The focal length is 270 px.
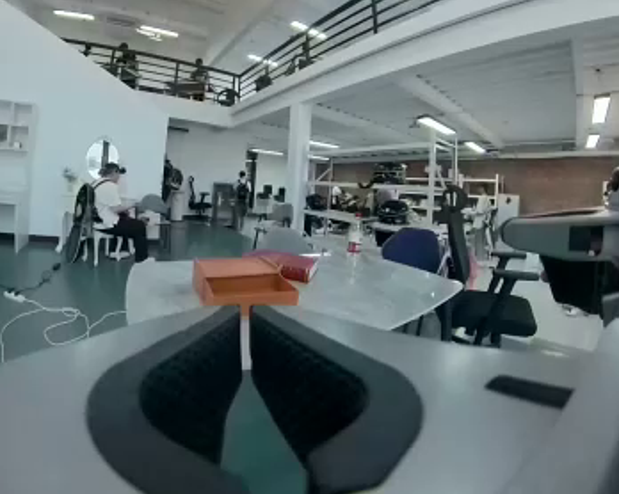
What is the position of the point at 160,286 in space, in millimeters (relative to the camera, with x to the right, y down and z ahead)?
(-434, 139, 740)

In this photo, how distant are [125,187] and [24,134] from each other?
5.226ft

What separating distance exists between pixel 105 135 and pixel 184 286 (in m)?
3.44

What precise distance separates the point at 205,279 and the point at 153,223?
2.96 meters

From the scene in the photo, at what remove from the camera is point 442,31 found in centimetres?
195.6

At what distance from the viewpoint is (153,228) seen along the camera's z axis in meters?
3.52

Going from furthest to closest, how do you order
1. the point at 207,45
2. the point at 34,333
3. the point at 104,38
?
the point at 207,45, the point at 104,38, the point at 34,333

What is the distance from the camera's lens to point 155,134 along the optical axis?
3.22m

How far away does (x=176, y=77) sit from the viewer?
14.803ft

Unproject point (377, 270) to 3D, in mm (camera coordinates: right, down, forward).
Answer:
(295, 107, 1212)

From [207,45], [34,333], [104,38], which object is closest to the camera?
[34,333]

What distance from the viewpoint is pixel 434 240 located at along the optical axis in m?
1.98

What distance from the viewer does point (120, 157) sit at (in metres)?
2.96

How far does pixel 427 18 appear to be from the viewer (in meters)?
1.93

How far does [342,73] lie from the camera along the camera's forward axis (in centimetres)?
290.7

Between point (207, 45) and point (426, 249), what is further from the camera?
point (207, 45)

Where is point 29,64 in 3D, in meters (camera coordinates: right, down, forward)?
(-3.479, -2.130, 1.661)

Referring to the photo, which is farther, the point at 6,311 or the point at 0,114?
the point at 0,114

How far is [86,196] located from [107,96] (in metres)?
1.69

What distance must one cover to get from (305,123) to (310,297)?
3474 mm

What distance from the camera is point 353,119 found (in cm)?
497.2

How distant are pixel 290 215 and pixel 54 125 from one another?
3.52m

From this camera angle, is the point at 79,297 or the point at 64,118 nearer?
the point at 79,297
